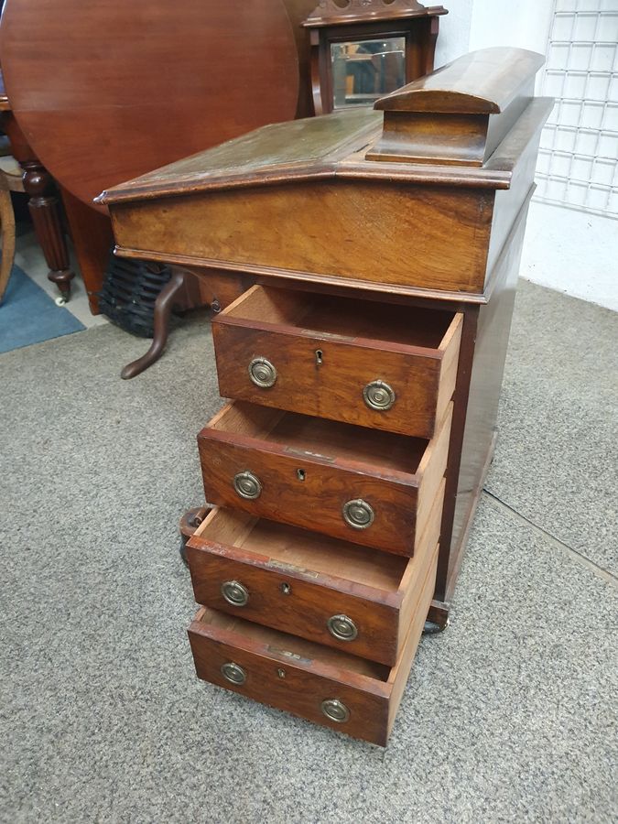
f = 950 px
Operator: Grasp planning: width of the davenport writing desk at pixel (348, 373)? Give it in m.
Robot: around 0.537 meters
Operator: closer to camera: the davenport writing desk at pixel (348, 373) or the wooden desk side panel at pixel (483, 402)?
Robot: the davenport writing desk
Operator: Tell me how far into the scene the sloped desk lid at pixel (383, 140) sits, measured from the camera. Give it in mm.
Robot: around 1195 millimeters
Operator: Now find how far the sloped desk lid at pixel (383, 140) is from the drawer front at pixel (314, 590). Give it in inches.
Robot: around 22.8 inches
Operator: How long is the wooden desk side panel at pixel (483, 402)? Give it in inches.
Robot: around 25.2 inches
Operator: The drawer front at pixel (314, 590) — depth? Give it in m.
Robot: around 1.229 meters
